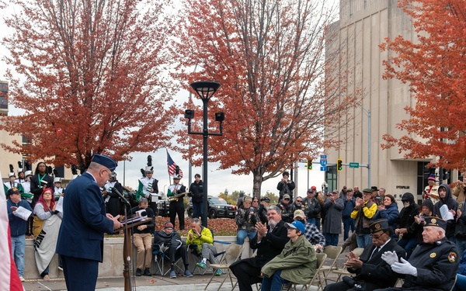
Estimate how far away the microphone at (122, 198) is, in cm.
729.7
